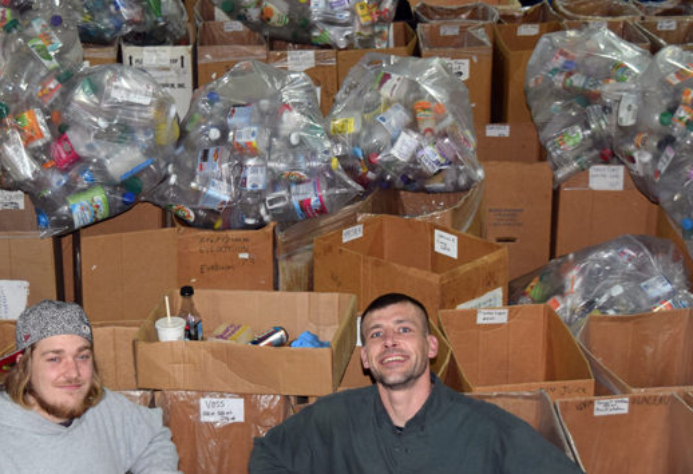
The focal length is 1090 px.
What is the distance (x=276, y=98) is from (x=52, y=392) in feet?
6.53

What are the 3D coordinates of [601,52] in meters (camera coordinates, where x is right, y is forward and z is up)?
(1.02, 4.48, 0.74)

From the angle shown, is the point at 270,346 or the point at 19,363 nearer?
the point at 19,363

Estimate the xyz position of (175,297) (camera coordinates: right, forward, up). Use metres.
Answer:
(-0.54, 3.43, -0.19)

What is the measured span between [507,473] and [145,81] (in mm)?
2090

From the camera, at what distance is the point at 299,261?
12.8ft

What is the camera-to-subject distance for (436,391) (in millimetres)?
2382

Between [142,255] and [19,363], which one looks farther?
[142,255]

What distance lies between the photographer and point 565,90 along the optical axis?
450 centimetres

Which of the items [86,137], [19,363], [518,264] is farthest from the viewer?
[518,264]

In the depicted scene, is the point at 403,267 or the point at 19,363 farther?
the point at 403,267

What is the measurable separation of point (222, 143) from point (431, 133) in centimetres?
76

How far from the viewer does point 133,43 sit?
5133 millimetres

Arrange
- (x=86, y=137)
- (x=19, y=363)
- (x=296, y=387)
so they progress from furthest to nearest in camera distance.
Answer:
(x=86, y=137)
(x=296, y=387)
(x=19, y=363)

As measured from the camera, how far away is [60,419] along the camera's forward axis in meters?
2.26

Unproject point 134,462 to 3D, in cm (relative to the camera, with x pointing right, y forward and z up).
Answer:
(-49, 249, -52)

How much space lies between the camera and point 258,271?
3785mm

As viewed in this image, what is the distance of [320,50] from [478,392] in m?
2.33

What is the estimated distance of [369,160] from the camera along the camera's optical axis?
399 centimetres

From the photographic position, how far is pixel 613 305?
12.5 ft

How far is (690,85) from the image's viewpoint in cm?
407

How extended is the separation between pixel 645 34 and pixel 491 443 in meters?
3.39

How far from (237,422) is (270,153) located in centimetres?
114
